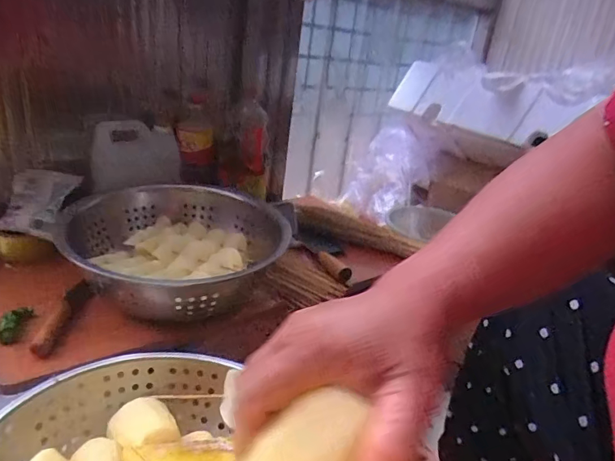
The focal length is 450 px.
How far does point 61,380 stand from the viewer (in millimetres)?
458

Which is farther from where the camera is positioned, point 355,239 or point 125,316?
point 355,239

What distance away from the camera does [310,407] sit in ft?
0.759

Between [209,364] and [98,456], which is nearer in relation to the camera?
[98,456]

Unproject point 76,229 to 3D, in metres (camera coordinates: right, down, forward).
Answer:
(-0.391, -0.002, 0.729)

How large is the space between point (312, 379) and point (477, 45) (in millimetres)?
1681

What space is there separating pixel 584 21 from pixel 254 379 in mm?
1623

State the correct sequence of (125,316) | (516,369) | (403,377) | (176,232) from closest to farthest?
(403,377) → (516,369) → (125,316) → (176,232)

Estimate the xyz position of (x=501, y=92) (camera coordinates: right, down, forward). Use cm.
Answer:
(45.6, -32.7, 112.0)

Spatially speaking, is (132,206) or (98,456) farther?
(132,206)

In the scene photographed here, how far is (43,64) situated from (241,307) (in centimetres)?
75.0

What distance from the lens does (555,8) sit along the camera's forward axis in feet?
4.808

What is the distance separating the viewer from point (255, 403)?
232 mm

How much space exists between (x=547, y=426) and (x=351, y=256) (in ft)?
1.659

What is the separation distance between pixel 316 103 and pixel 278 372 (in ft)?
3.681

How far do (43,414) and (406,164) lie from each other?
1.206 metres

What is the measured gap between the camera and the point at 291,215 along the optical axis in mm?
940

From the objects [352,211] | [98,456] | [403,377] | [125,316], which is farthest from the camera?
[352,211]

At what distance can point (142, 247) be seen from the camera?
73.4 cm

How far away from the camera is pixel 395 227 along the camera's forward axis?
1230 millimetres

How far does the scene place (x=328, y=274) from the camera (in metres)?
0.876

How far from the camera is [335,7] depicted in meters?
1.221

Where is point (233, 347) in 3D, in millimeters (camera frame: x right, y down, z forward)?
(-116, 183, 697)
